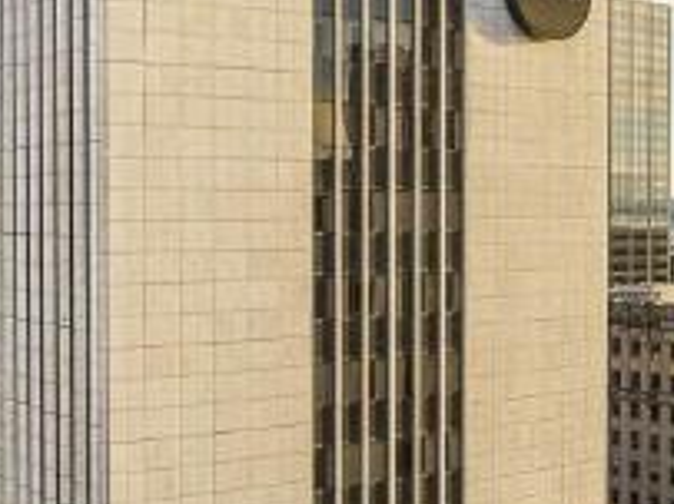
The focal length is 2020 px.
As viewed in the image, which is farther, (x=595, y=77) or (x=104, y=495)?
(x=595, y=77)

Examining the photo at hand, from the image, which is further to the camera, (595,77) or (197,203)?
(595,77)

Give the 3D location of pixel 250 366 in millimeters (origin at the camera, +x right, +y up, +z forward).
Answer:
(-1742, -2376, 42920)

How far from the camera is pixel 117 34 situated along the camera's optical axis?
4047cm

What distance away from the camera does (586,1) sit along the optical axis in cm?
4844

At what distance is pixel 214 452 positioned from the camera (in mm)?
42568

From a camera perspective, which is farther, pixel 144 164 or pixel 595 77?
pixel 595 77

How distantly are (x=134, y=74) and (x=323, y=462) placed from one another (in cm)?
971

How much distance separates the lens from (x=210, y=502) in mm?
42608

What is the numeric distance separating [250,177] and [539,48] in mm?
9041

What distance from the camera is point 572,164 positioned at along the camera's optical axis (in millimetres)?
49163

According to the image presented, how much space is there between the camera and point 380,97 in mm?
44735

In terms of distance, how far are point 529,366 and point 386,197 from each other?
20.6ft

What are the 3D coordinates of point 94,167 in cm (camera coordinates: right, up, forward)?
(-470, 169, 4087)

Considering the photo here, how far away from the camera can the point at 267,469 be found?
43319 millimetres

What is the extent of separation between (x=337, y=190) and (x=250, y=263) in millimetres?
2829

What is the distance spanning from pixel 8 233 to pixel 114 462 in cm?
748

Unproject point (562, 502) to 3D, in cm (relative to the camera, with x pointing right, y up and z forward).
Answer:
(557, -617, 4973)

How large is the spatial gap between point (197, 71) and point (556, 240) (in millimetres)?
11385

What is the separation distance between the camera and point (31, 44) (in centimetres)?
4418

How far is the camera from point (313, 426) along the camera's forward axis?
1742 inches
